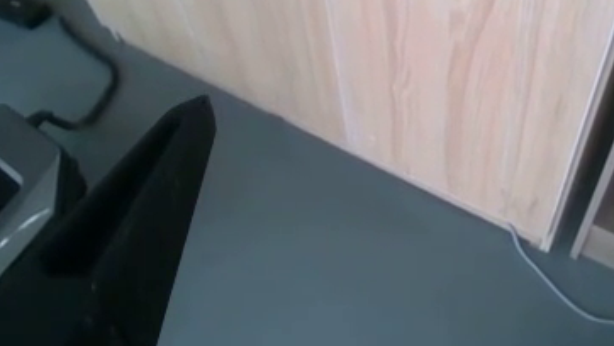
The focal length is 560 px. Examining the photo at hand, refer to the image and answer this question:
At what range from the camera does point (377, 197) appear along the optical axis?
3.581 feet

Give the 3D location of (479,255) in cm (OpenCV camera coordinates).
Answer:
(31.8, 14.9, 99.9)

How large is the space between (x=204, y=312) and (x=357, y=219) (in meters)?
0.32

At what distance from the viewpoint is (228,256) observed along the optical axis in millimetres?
1084

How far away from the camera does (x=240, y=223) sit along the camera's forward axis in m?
1.12

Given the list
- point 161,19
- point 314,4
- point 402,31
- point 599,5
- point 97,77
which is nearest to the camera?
point 599,5

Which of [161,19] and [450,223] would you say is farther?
[161,19]

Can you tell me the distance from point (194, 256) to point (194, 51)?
0.42 m

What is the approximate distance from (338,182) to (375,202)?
3.47 inches

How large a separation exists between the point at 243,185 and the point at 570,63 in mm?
697

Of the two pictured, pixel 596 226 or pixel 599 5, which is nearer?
pixel 599 5

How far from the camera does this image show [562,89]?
0.68 m

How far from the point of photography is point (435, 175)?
38.73 inches

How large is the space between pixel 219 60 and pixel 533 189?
66.6 centimetres

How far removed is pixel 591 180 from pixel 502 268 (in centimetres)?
22.0

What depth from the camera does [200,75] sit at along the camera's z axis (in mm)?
1254

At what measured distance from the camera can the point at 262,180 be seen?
115.5 cm

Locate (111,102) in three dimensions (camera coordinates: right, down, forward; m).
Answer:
(-0.433, -0.162, 1.316)

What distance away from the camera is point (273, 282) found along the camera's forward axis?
1042mm

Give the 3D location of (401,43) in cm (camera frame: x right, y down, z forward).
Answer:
(14.0, -19.0, 79.4)

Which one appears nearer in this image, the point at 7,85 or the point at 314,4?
the point at 314,4

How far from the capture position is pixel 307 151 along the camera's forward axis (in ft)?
3.85

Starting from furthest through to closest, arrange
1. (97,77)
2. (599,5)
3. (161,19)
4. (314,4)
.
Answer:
(97,77) → (161,19) → (314,4) → (599,5)
